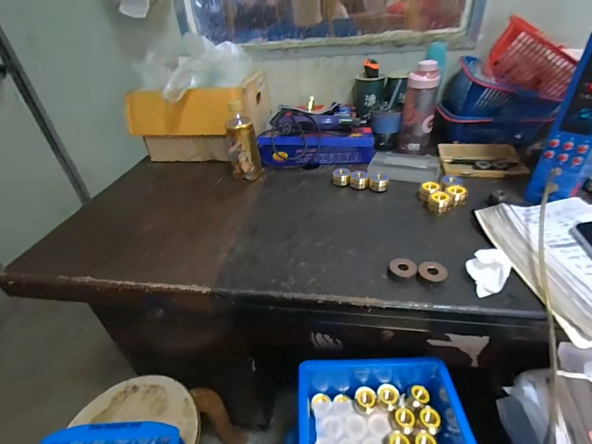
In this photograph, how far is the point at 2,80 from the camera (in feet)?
3.313

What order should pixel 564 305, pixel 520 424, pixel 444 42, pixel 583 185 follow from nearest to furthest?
pixel 564 305 < pixel 520 424 < pixel 583 185 < pixel 444 42

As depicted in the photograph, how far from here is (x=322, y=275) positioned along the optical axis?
0.501 meters

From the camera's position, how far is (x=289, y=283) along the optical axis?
19.41 inches

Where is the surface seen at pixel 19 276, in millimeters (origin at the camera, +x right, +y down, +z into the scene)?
(-473, 93, 543)

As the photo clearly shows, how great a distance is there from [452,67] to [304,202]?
0.565m

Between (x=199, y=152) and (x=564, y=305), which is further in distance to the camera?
(x=199, y=152)

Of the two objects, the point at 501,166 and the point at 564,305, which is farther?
the point at 501,166

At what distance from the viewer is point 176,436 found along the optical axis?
0.532 meters

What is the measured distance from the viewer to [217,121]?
753 mm

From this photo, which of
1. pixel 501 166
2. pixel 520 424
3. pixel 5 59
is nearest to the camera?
pixel 520 424

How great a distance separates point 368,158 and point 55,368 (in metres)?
1.400

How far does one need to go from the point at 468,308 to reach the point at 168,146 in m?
0.794

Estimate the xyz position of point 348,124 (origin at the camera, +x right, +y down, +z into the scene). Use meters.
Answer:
(0.130, -0.242, 0.783)

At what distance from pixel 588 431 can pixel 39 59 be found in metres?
1.560

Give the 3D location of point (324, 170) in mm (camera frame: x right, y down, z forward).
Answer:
(72, -130, 790)

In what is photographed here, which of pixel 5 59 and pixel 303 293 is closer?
pixel 303 293

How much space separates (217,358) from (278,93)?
765 millimetres

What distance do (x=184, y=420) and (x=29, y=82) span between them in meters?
1.146

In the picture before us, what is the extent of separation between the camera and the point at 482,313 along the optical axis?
424 millimetres

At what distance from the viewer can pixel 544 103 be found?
72.5cm

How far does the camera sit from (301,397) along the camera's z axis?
1.749 feet

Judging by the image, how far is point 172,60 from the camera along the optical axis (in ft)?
2.938
